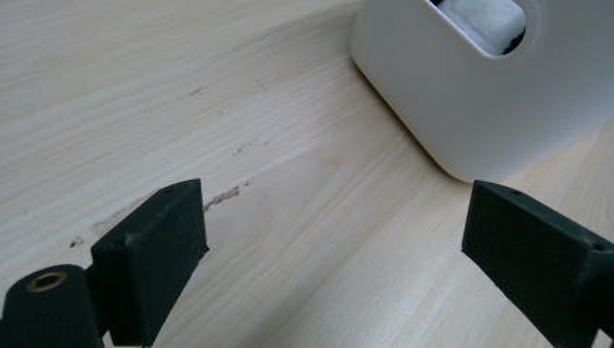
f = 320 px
**Question:** Of the point at (449,38) and the point at (271,81), which lies nearer to the camera?
**Answer:** The point at (449,38).

**Question:** Now determine: the point at (51,199) or the point at (148,295), which is farther from the camera?
**Answer:** The point at (51,199).

**Question:** Depth check: is the point at (391,299) in front of the point at (552,309) from the camera's point of view? Write 1 for yes and 0 for no.
**Answer:** 0

